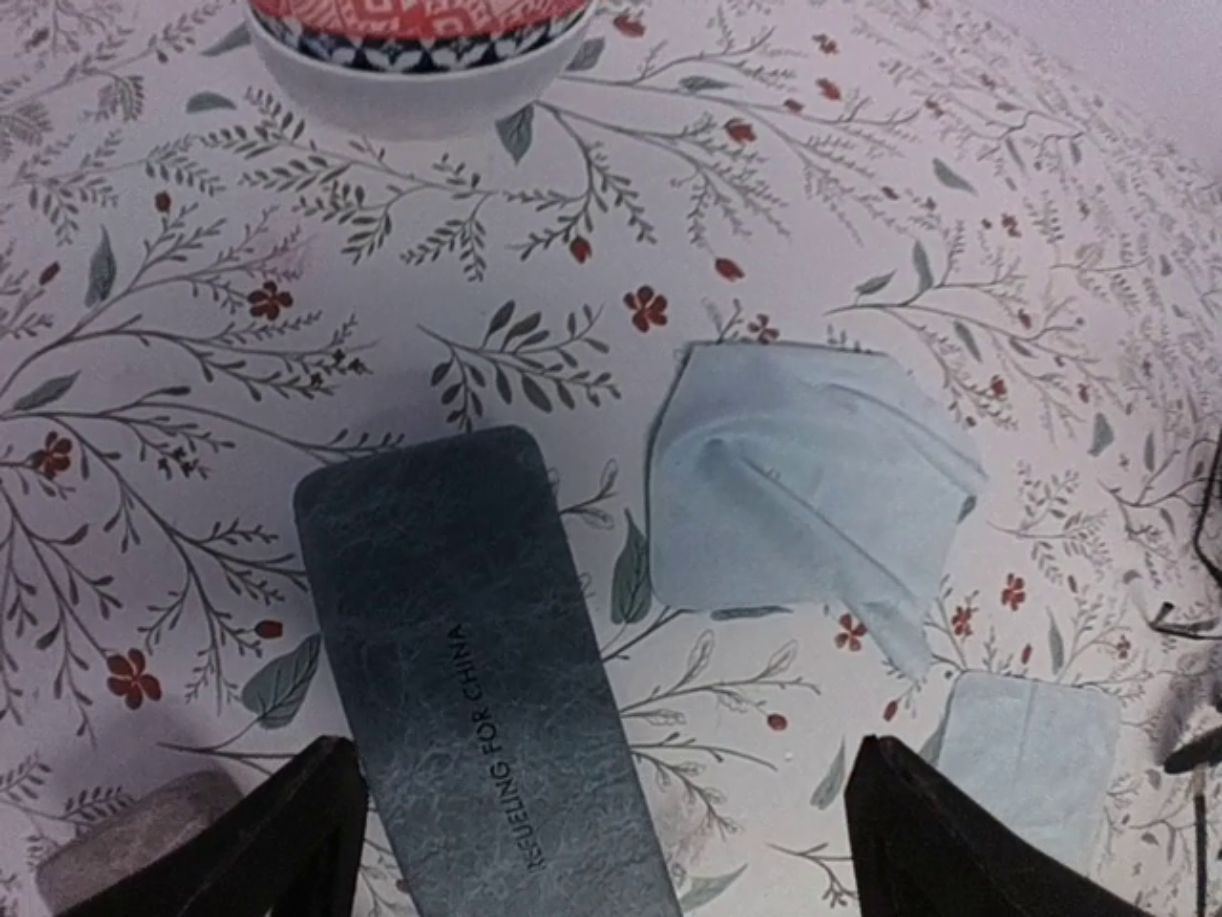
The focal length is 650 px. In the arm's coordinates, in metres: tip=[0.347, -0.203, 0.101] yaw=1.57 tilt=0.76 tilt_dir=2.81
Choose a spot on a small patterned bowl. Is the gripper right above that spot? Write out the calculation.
Small patterned bowl: at (379, 56)
Spot straight below the gripper: (537, 724)
Error right in the image: about -0.054 m
Error up in the image: about 0.160 m
Image right, in the arm's axes = (cos(yaw), sin(yaw)) = (cos(1.57), sin(1.57)) = (0.001, 1.000)
Image up, in the arm's axes = (-sin(yaw), cos(yaw)) = (-1.000, 0.001)
Move = error right * image right + error up * image up = -0.054 * (0.001, 1.000) + 0.160 * (-1.000, 0.001) = (-0.160, -0.054) m
New position = tip + move = (0.347, -0.203) + (-0.160, -0.054) = (0.187, -0.257) m
Distance to move = sqrt((-0.160)^2 + (-0.054)^2) = 0.169 m
Lined up (within 0.02 m)? 0.169 >= 0.02, so no
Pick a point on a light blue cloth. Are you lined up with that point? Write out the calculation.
Light blue cloth: at (812, 478)
Spot straight below the gripper: (537, 724)
Error right in the image: about 0.101 m
Error up in the image: about 0.073 m
Image right, in the arm's axes = (cos(yaw), sin(yaw)) = (cos(1.57), sin(1.57)) = (0.001, 1.000)
Image up, in the arm's axes = (-sin(yaw), cos(yaw)) = (-1.000, 0.001)
Move = error right * image right + error up * image up = 0.101 * (0.001, 1.000) + 0.073 * (-1.000, 0.001) = (-0.073, 0.101) m
New position = tip + move = (0.347, -0.203) + (-0.073, 0.101) = (0.274, -0.102) m
Distance to move = sqrt((-0.073)^2 + 0.101^2) = 0.125 m
Lined up (within 0.02 m)? 0.125 >= 0.02, so no
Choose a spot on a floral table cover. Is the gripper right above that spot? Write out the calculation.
Floral table cover: at (252, 297)
Spot straight below the gripper: (537, 724)
Error right in the image: about -0.092 m
Error up in the image: about 0.123 m
Image right, in the arm's axes = (cos(yaw), sin(yaw)) = (cos(1.57), sin(1.57)) = (0.001, 1.000)
Image up, in the arm's axes = (-sin(yaw), cos(yaw)) = (-1.000, 0.001)
Move = error right * image right + error up * image up = -0.092 * (0.001, 1.000) + 0.123 * (-1.000, 0.001) = (-0.123, -0.092) m
New position = tip + move = (0.347, -0.203) + (-0.123, -0.092) = (0.224, -0.295) m
Distance to move = sqrt((-0.123)^2 + (-0.092)^2) = 0.154 m
Lined up (within 0.02 m)? 0.154 >= 0.02, so no
